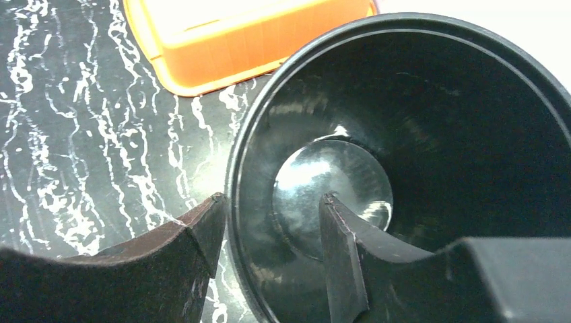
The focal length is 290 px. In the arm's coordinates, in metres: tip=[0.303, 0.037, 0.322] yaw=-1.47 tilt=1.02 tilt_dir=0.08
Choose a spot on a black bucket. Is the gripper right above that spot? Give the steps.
Black bucket: at (409, 117)
Going straight down, the gripper lands at: (270, 203)
Offset right in the picture ≈ 0.145 m
Offset up in the picture ≈ 0.088 m
Picture right, in the arm's axes = (cos(yaw), sin(yaw)) = (cos(-1.47), sin(-1.47)) = (0.101, -0.995)
Picture up, in the arm's axes = (-sin(yaw), cos(yaw)) = (0.995, 0.101)
Move = offset right * picture right + offset up * picture up = 0.145 * (0.101, -0.995) + 0.088 * (0.995, 0.101) = (0.102, -0.135) m
Target = tip + move = (0.303, 0.037) + (0.102, -0.135) = (0.405, -0.098) m
Distance to move = sqrt(0.102^2 + (-0.135)^2) = 0.169 m
Lined up (within 0.02 m)? 0.169 >= 0.02, so no
